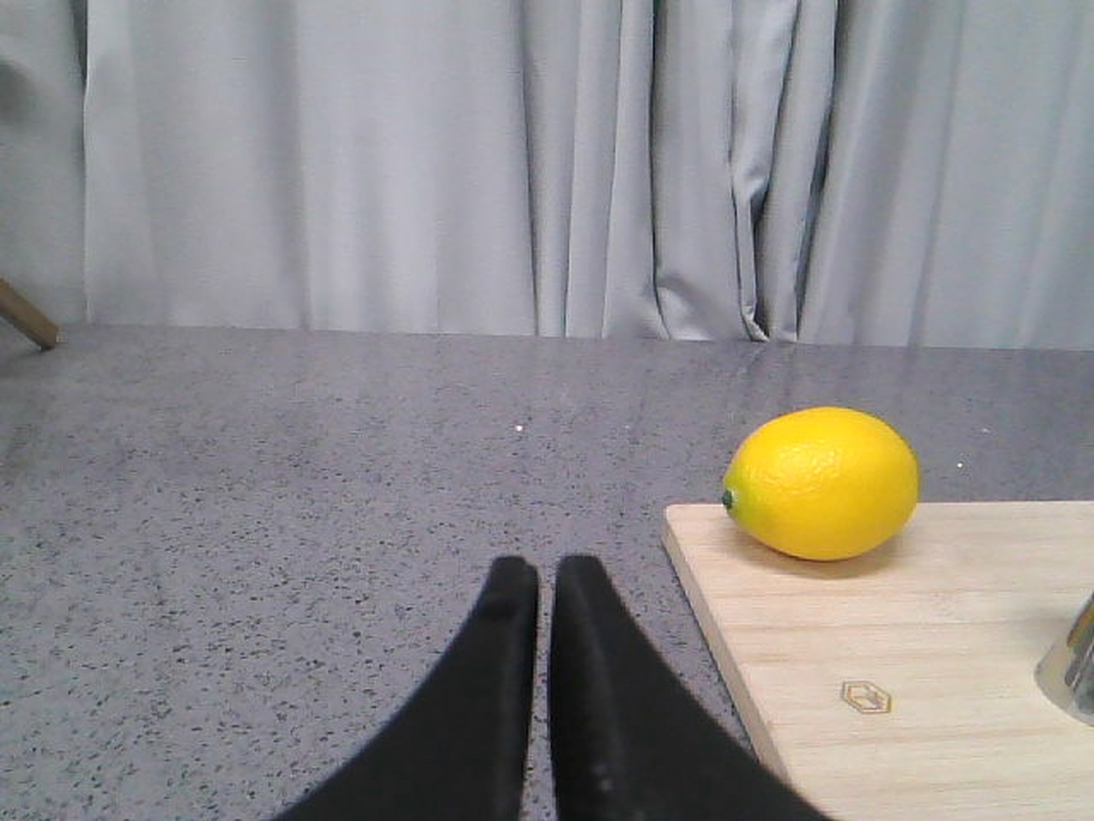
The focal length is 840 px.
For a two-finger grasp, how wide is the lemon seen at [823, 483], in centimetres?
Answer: 8.2
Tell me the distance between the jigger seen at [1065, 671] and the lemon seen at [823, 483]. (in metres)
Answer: 0.104
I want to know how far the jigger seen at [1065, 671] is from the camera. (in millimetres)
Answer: 296
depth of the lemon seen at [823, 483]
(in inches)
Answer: 13.8
